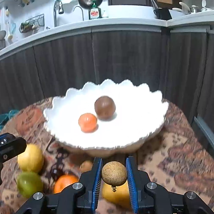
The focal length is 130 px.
the small orange tangerine at (87, 122) aperture needed ... 4.3 cm.
the green apple at (29, 184) depth (from camera) ... 15.7 cm.
